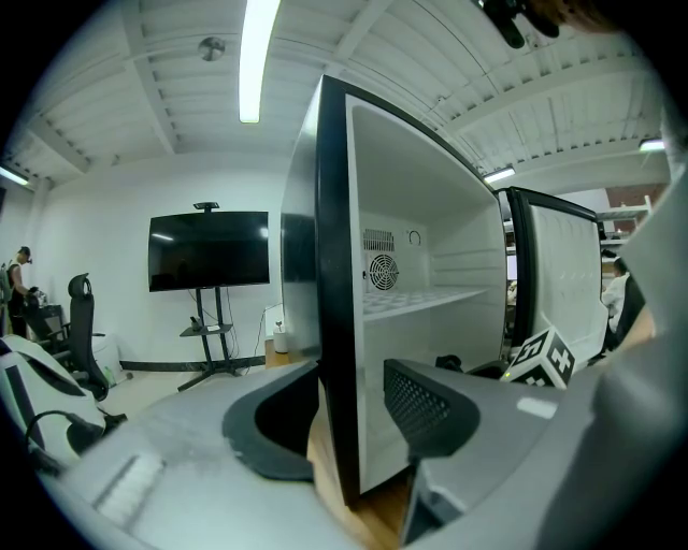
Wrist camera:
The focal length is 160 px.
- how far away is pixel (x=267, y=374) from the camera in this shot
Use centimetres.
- It's roughly 7.0cm from the lens.
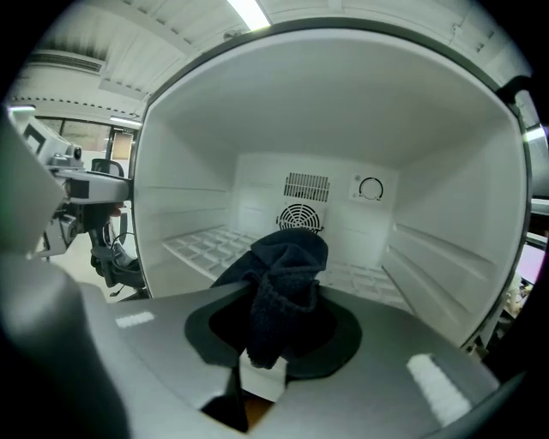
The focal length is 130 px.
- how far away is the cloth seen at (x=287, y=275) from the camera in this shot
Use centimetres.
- It's roughly 9.6cm from the lens.
